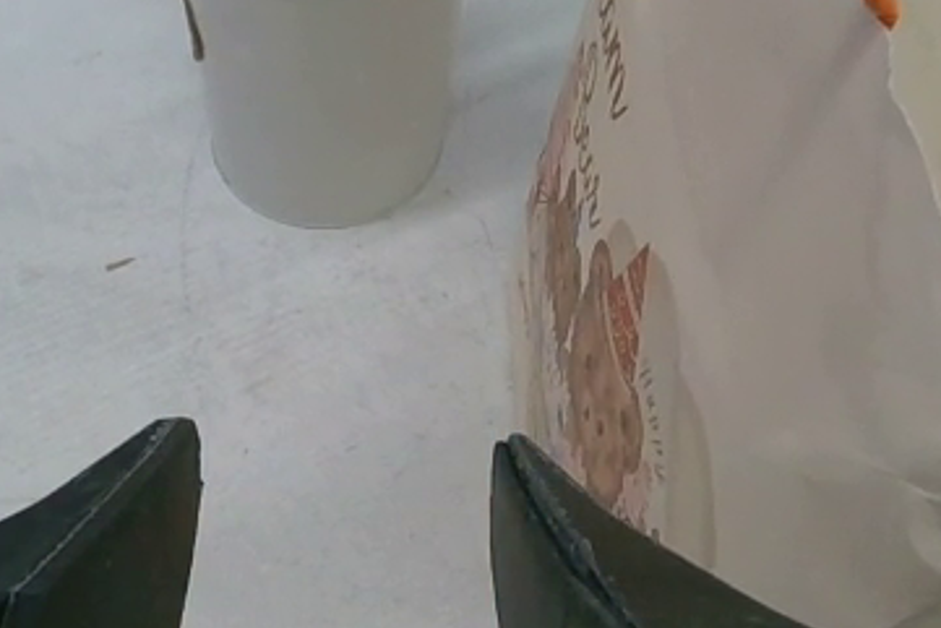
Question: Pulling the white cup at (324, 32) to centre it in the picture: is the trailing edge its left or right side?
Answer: Left

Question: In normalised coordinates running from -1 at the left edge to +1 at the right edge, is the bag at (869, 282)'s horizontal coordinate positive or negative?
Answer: Positive

